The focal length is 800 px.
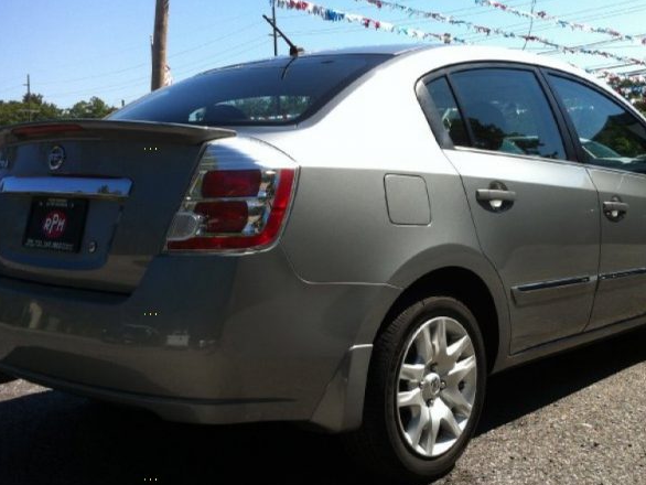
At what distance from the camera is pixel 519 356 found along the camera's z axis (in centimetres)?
340

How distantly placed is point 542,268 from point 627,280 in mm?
845

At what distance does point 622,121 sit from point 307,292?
2639 millimetres

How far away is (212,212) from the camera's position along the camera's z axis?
2496 millimetres

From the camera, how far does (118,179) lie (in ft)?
8.82

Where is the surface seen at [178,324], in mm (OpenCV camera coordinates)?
(-438, 249, 2438)

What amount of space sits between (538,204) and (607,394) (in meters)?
1.25

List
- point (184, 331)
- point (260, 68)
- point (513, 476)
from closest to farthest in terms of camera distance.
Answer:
point (184, 331) → point (513, 476) → point (260, 68)

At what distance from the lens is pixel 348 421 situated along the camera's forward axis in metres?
2.66

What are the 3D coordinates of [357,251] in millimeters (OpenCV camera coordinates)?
(116, 31, 2663)

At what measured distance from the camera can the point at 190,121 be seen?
315 centimetres

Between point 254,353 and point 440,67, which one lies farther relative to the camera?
point 440,67

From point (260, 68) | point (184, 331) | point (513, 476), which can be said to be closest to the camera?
point (184, 331)

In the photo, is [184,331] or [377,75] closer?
[184,331]

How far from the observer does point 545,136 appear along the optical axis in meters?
3.72

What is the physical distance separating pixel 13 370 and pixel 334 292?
123 cm

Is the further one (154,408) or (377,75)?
(377,75)

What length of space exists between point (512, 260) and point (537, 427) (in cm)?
84

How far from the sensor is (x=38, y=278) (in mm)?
2855

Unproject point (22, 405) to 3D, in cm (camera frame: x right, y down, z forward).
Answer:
(-148, 80, 401)

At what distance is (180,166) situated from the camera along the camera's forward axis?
2577 mm

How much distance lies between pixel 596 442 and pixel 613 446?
76 millimetres

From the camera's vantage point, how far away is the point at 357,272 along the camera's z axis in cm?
266
